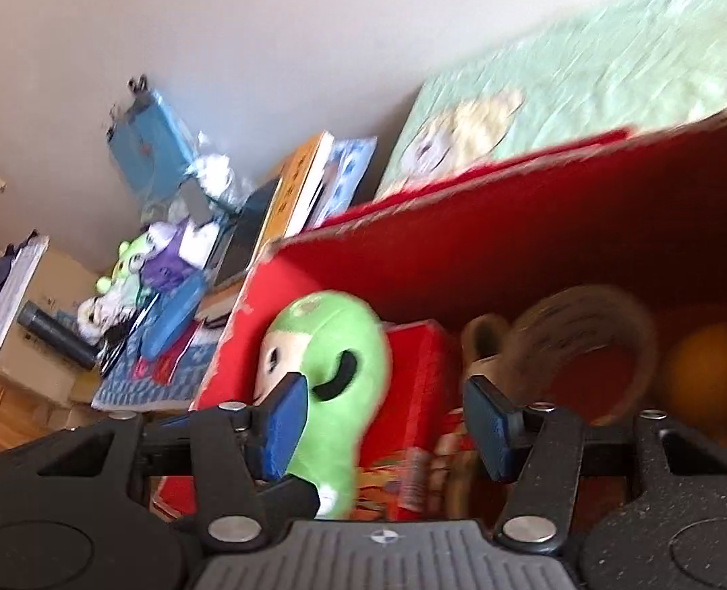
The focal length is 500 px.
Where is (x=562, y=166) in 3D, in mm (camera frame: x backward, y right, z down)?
(-208, 89, -57)

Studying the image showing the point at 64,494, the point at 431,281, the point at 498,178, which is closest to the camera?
the point at 64,494

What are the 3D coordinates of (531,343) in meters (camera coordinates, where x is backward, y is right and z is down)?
(-0.263, 0.091, 0.027)

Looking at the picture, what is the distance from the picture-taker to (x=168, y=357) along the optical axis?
0.731m

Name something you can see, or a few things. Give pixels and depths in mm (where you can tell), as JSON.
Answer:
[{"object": "red printed packet", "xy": [418, 382], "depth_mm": 311}, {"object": "red cardboard box", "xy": [519, 226], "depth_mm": 244}, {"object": "brown tape roll", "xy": [587, 335], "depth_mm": 255}, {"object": "orange ball", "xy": [714, 369]}, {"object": "green plush toy", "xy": [330, 355], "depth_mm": 280}]

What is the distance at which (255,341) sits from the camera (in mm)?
327

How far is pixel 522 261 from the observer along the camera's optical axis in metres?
0.263

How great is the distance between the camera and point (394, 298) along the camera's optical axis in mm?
336

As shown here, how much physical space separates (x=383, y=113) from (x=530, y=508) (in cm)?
75.3

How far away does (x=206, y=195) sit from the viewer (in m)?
0.794

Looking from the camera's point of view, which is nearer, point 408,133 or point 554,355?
point 554,355

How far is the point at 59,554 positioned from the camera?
49mm

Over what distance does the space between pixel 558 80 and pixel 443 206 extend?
1.109ft

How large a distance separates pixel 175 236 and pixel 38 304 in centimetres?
52.7

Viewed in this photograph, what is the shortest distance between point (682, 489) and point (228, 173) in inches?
36.14

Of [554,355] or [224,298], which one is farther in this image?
[224,298]

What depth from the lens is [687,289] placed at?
0.749 feet

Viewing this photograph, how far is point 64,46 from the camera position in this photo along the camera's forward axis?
786 millimetres
